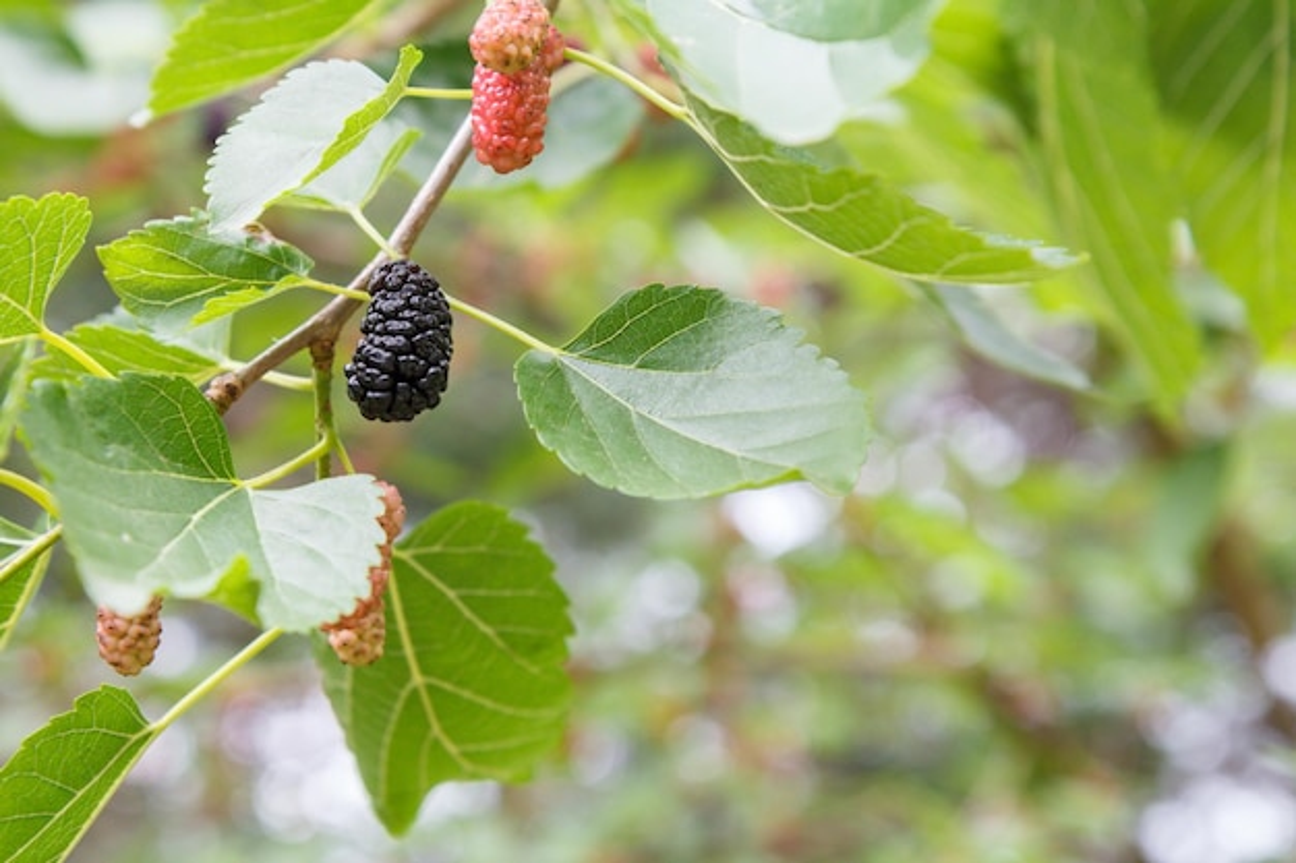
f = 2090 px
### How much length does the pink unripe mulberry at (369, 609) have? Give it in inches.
Best guess, 1.0 inches.

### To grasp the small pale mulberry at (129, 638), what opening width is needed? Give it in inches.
That'd be about 0.4 inches.

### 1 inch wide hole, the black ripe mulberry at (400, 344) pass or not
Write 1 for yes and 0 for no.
1

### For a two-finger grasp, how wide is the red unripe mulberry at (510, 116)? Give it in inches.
I'd say 0.4 inches.

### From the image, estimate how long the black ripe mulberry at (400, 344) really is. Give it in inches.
Probably 0.9 inches.

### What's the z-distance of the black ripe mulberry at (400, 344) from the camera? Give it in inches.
Its depth is about 11.3 inches.

